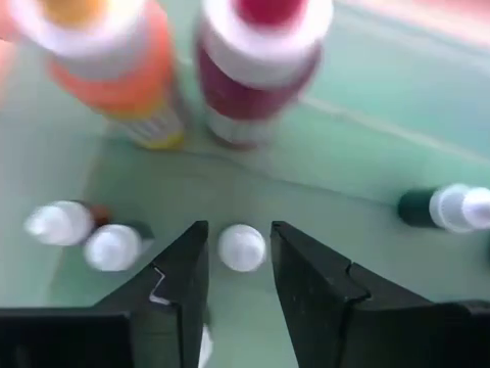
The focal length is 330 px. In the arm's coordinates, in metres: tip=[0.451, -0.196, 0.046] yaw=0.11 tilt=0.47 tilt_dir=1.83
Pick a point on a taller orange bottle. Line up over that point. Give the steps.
Taller orange bottle: pixel (104, 37)
Spot straight below the gripper: (247, 235)
Offset right in the picture ~ -0.030 m
Offset up in the picture ~ 0.045 m
Picture right, in the arm's axes = (cos(yaw), sin(yaw)) = (cos(0.11), sin(0.11)) = (0.994, 0.110)
Picture up, in the arm's axes = (-sin(yaw), cos(yaw)) = (-0.110, 0.994)
Move = offset right * picture right + offset up * picture up = -0.030 * (0.994, 0.110) + 0.045 * (-0.110, 0.994) = (-0.035, 0.041) m
Target = tip + move = (0.451, -0.196) + (-0.035, 0.041) = (0.416, -0.155) m
Distance to move = sqrt((-0.035)**2 + 0.041**2) = 0.054 m
Lined up to begin with (within 0.02 m)? 0.054 >= 0.02, so no
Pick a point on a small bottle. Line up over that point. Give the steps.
Small bottle: pixel (457, 209)
Spot straight below the gripper: (247, 235)
Offset right in the picture ~ 0.078 m
Offset up in the picture ~ 0.011 m
Picture right, in the arm's axes = (cos(yaw), sin(yaw)) = (cos(0.11), sin(0.11)) = (0.994, 0.110)
Picture up, in the arm's axes = (-sin(yaw), cos(yaw)) = (-0.110, 0.994)
Move = offset right * picture right + offset up * picture up = 0.078 * (0.994, 0.110) + 0.011 * (-0.110, 0.994) = (0.076, 0.020) m
Target = tip + move = (0.451, -0.196) + (0.076, 0.020) = (0.527, -0.176) m
Distance to move = sqrt(0.076**2 + 0.020**2) = 0.079 m
Lined up to begin with (within 0.02 m)? 0.079 >= 0.02, so no
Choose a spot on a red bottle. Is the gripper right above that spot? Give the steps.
Red bottle: pixel (260, 35)
Spot straight below the gripper: (247, 235)
Offset right in the picture ~ 0.002 m
Offset up in the picture ~ 0.044 m
Picture right, in the arm's axes = (cos(yaw), sin(yaw)) = (cos(0.11), sin(0.11)) = (0.994, 0.110)
Picture up, in the arm's axes = (-sin(yaw), cos(yaw)) = (-0.110, 0.994)
Move = offset right * picture right + offset up * picture up = 0.002 * (0.994, 0.110) + 0.044 * (-0.110, 0.994) = (-0.003, 0.044) m
Target = tip + move = (0.451, -0.196) + (-0.003, 0.044) = (0.448, -0.152) m
Distance to move = sqrt((-0.003)**2 + 0.044**2) = 0.044 m
Lined up (within 0.02 m)? 0.044 >= 0.02, so no
